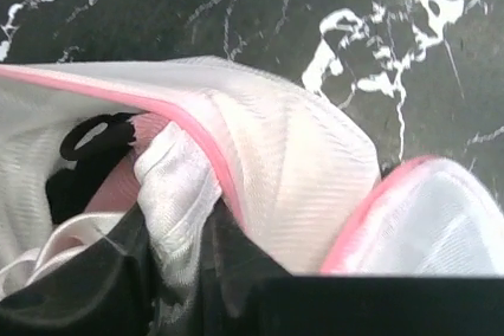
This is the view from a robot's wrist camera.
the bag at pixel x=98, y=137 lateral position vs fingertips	left 3.7 cm
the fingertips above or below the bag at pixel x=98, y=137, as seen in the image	below
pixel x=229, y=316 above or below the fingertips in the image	below
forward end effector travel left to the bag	6.4 cm
